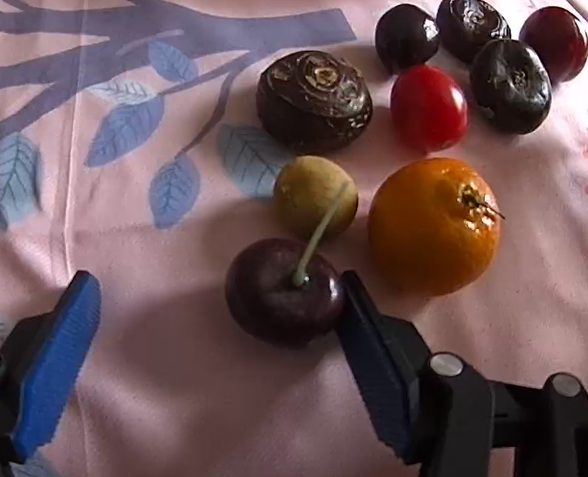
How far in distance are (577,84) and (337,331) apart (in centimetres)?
19.8

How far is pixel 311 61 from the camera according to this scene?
0.475 feet

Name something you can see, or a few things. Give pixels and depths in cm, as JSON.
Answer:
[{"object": "dark cherry", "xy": [283, 293], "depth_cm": 10.7}, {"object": "pink tablecloth", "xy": [143, 425], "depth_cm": 10.6}, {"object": "loose mandarin", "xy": [434, 225], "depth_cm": 10.9}]

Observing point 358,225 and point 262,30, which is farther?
point 262,30

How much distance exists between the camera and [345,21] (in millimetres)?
187

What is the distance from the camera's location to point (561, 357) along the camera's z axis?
0.433ft

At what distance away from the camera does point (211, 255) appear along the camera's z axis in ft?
0.428

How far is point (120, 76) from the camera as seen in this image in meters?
0.154

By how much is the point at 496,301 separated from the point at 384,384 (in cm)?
7.2

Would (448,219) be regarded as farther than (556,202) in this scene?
No

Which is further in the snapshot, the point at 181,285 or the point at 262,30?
the point at 262,30

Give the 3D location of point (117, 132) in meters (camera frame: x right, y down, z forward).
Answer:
(-0.062, -0.037, 0.143)

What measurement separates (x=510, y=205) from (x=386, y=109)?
0.062m

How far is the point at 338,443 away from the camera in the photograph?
113 mm

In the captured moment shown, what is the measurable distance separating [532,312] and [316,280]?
0.086 meters

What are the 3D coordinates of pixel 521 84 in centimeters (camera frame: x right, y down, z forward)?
(9.9, -5.9, 16.1)

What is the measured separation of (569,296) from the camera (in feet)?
0.469

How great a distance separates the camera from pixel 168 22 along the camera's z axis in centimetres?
16.9
